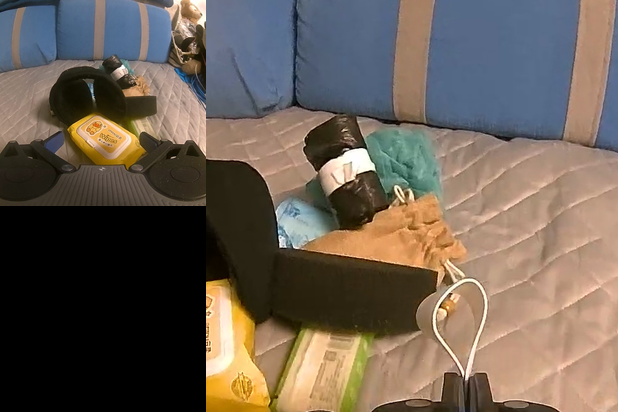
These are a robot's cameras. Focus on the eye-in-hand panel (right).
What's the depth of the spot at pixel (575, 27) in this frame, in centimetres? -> ~46.6 cm
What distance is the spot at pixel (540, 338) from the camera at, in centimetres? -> ~30.1 cm
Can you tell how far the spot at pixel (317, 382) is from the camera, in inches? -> ~10.3 in
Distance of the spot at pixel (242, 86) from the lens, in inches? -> ~23.9 in
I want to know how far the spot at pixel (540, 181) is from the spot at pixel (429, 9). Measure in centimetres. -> ~24.6 cm
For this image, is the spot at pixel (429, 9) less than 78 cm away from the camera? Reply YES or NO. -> YES
